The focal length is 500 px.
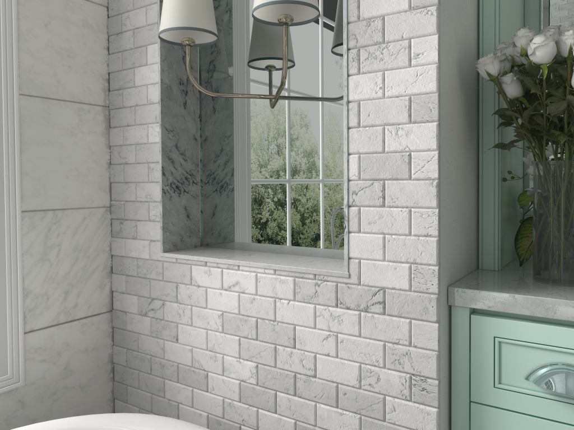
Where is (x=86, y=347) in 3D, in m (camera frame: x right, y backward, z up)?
(-0.71, -1.75, -0.54)

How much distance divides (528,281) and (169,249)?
3.62 ft

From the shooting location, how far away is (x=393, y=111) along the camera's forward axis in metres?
1.20

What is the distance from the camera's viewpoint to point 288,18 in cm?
132

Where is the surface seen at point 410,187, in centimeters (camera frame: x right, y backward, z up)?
(29, -118, 1)

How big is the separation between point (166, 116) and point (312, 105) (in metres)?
0.51

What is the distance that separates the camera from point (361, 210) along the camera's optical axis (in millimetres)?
1257

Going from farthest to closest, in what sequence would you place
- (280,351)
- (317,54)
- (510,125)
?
(317,54)
(280,351)
(510,125)

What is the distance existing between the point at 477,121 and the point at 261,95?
66 centimetres

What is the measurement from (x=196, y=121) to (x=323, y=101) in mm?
521

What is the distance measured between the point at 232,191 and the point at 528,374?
104 cm

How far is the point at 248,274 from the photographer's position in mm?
1468

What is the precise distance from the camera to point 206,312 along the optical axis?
1569 millimetres

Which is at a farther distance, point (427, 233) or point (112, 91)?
point (112, 91)

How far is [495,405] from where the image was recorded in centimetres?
116

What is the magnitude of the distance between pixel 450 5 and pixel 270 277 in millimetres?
860

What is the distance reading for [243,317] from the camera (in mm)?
1484

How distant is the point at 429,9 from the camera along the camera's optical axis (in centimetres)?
115

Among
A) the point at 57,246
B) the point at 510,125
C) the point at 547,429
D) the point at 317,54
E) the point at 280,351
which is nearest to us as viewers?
the point at 547,429

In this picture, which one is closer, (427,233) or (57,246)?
(427,233)

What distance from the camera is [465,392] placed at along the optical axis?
120 cm

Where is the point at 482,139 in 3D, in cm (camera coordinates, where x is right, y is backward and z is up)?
(56, -143, 16)
